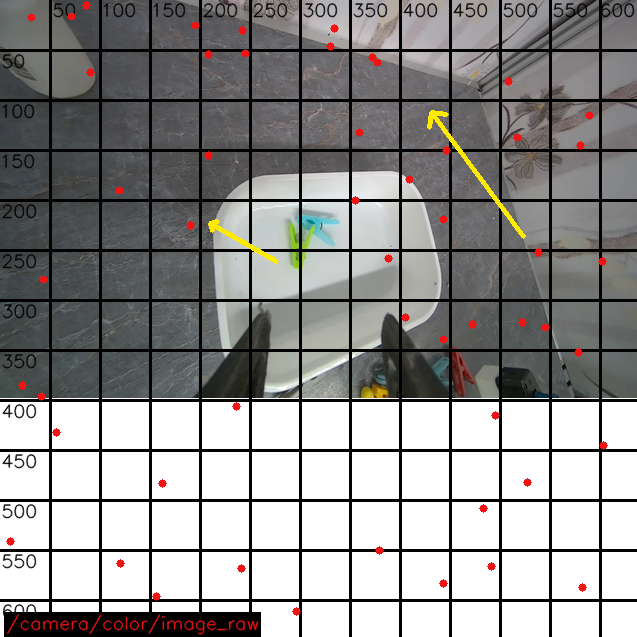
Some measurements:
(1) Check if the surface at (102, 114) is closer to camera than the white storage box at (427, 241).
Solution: Yes
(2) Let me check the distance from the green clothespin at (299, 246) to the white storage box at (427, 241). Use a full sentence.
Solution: The white storage box at (427, 241) lies at a distance from the green clothespin at (299, 246) of about 15.7cm.
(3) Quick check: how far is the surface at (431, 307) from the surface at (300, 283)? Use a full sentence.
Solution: The 3D distance between the surface at (431, 307) and the surface at (300, 283) comes to 14.9cm.
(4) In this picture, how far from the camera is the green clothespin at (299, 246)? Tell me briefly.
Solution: The green clothespin at (299, 246) is at a depth of 24.9cm.
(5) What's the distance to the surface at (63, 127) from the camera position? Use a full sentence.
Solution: From the viewpoint of this photo, the surface at (63, 127) is 19.7cm away.
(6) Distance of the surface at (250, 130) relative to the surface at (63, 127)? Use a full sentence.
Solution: From the surface at (63, 127) to the surface at (250, 130) it is 16.1cm.
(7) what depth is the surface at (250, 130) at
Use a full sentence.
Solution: Relative to the camera, the surface at (250, 130) sits at a depth of 27.3cm.
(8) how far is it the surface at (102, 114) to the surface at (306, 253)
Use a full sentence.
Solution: As the crow flies, the surface at (102, 114) to the surface at (306, 253) is 24.0cm.
